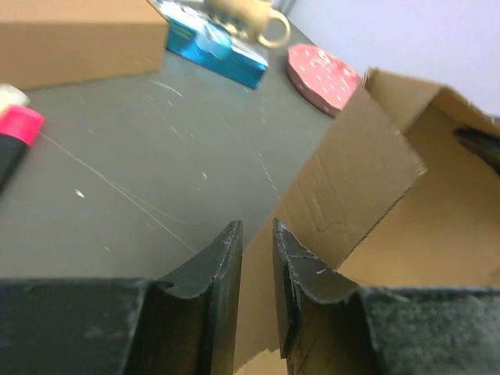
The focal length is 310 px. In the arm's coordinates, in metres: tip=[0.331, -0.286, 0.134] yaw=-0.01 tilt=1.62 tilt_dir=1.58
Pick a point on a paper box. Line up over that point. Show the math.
Paper box: pixel (389, 223)
Going straight down, the gripper lands at: (192, 310)
Gap right in the picture ≈ 0.145 m
Gap up in the picture ≈ 0.073 m
Picture right, in the arm's axes = (cos(yaw), sin(yaw)) = (cos(-0.01), sin(-0.01)) = (1.000, -0.010)
Picture up, in the arm's axes = (-sin(yaw), cos(yaw)) = (0.010, 1.000)
Move = gap right × picture right + gap up × picture up = 0.145 × (1.000, -0.010) + 0.073 × (0.010, 1.000) = (0.146, 0.072) m
Goal = tip + move = (0.331, -0.286) + (0.146, 0.072) = (0.477, -0.214) m
Length of the move = √(0.146² + 0.072²) = 0.163 m
Lined up to begin with (within 0.02 m)? 0.163 ≥ 0.02, so no
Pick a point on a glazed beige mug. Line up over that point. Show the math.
Glazed beige mug: pixel (245, 19)
Going straight down, the gripper lands at: (192, 310)
Gap right in the picture ≈ -0.004 m
Gap up in the picture ≈ 0.383 m
Picture right, in the arm's axes = (cos(yaw), sin(yaw)) = (cos(-0.01), sin(-0.01)) = (1.000, -0.010)
Picture up, in the arm's axes = (-sin(yaw), cos(yaw)) = (0.010, 1.000)
Move = gap right × picture right + gap up × picture up = -0.004 × (1.000, -0.010) + 0.383 × (0.010, 1.000) = (0.000, 0.383) m
Goal = tip + move = (0.331, -0.286) + (0.000, 0.383) = (0.331, 0.097) m
Length of the move = √(0.000² + 0.383²) = 0.383 m
Lined up to begin with (within 0.02 m)? 0.383 ≥ 0.02, so no
